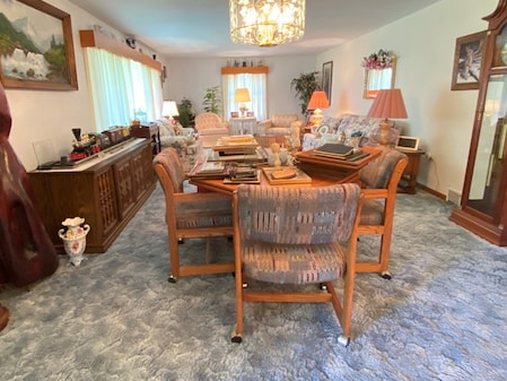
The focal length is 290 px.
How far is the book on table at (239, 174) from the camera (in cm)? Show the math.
Endpoints: (224, 177), (259, 177)
Actual size ≈ 21.0 cm
Size in the image = 259 - 224 = 35 px
Distance from the camera = focal length · actual size / size in the image = 290 · 21.0 / 35 = 174.0 cm
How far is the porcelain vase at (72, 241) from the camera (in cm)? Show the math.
Endpoints: (83, 218), (73, 265)
Actual size ≈ 37.2 cm
Size in the image = √((83 - 73)² + (265 - 218)²) = 48 px
Distance from the camera = focal length · actual size / size in the image = 290 · 37.2 / 48 = 224.8 cm
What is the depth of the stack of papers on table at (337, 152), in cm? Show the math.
Endpoints: (317, 147), (365, 155)
Actual size ≈ 32.0 cm
Size in the image = √((365 - 317)² + (155 - 147)²) = 49 px
Distance from the camera = focal length · actual size / size in the image = 290 · 32.0 / 49 = 189.4 cm
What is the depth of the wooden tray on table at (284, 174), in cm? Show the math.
Endpoints: (264, 175), (308, 175)
Actual size ≈ 26.2 cm
Size in the image = 308 - 264 = 44 px
Distance from the camera = focal length · actual size / size in the image = 290 · 26.2 / 44 = 172.7 cm
